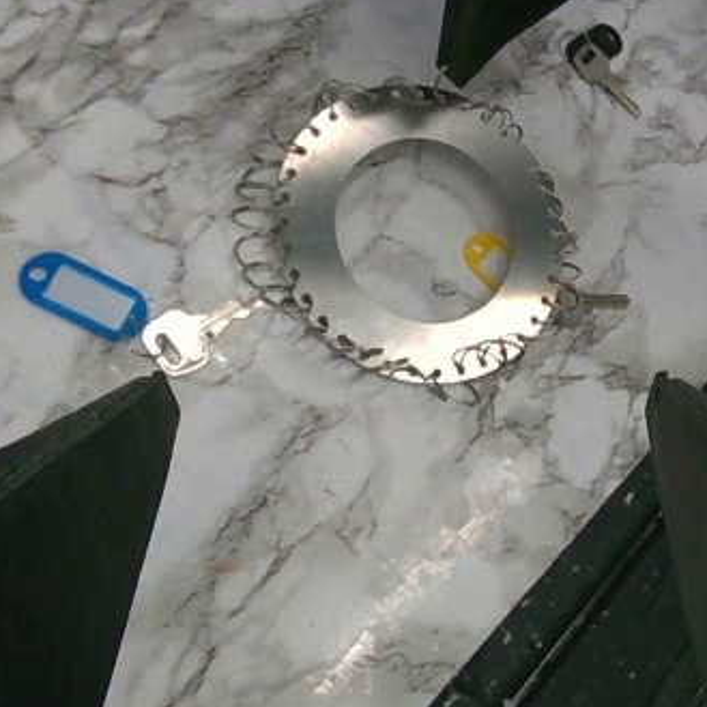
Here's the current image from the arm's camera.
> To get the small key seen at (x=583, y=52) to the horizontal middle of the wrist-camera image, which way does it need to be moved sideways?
left
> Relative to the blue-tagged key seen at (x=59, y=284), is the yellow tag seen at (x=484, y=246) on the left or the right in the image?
right
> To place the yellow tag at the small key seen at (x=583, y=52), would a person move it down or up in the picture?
up
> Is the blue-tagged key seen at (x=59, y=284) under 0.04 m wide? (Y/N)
Y
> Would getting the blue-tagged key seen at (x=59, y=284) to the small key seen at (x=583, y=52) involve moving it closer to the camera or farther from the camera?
farther
